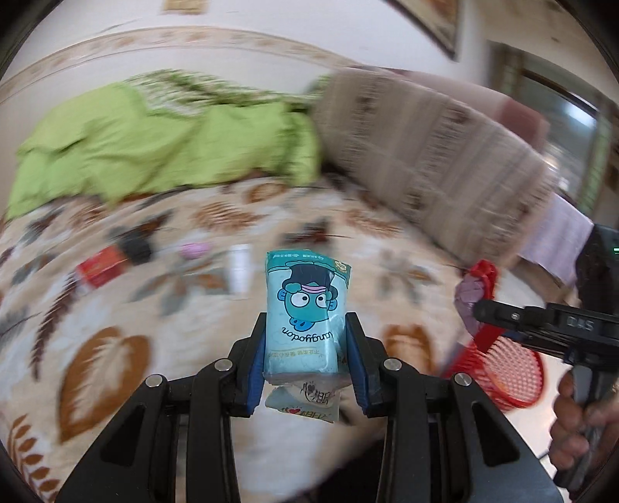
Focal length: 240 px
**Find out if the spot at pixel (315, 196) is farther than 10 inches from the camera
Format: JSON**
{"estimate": true}

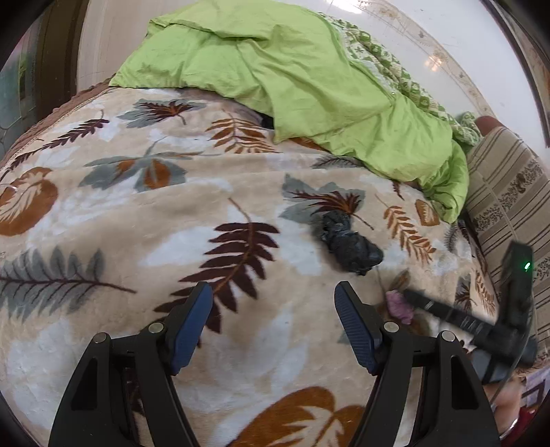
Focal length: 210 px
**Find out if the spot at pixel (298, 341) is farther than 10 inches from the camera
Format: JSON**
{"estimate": false}

